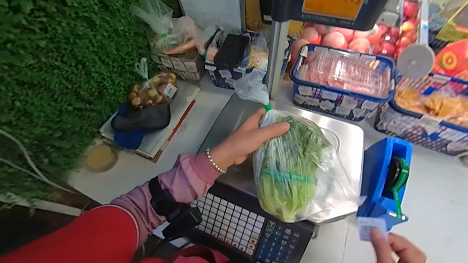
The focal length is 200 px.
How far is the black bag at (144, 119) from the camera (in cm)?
65.8
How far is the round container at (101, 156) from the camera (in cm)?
62.1
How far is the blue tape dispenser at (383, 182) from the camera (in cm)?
50.3
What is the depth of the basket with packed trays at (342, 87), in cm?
64.7
